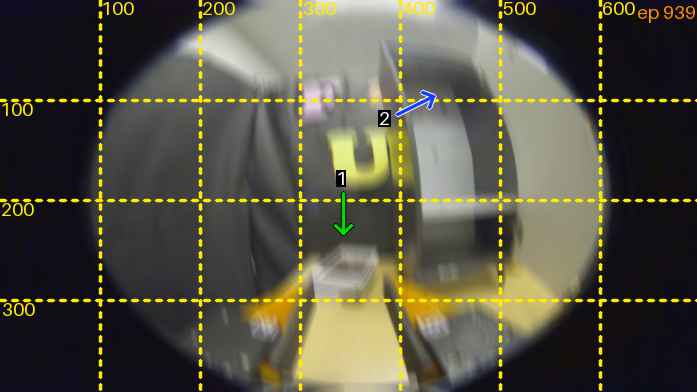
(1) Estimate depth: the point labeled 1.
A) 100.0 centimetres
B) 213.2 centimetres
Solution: A) 100.0 centimetres
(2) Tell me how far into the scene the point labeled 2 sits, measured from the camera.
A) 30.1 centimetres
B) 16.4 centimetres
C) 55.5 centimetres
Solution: C) 55.5 centimetres
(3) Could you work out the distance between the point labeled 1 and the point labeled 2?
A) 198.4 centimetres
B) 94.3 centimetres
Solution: B) 94.3 centimetres
